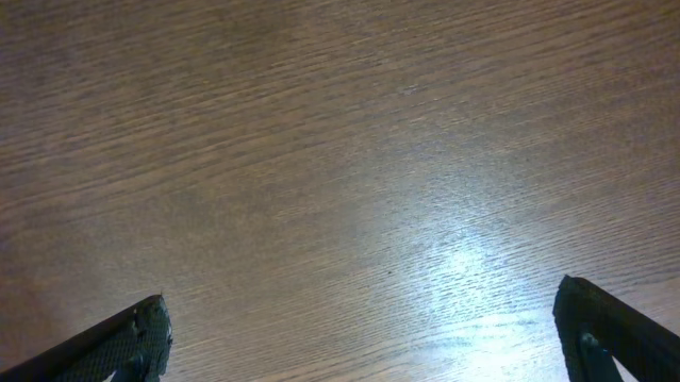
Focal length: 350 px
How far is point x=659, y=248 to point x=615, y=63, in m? around 0.137 m
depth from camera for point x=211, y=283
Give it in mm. around 207 mm
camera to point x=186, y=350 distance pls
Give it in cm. around 21.8 cm
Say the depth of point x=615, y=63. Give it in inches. around 7.8 in
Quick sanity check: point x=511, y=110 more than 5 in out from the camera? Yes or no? yes
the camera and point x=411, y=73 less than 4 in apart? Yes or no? no
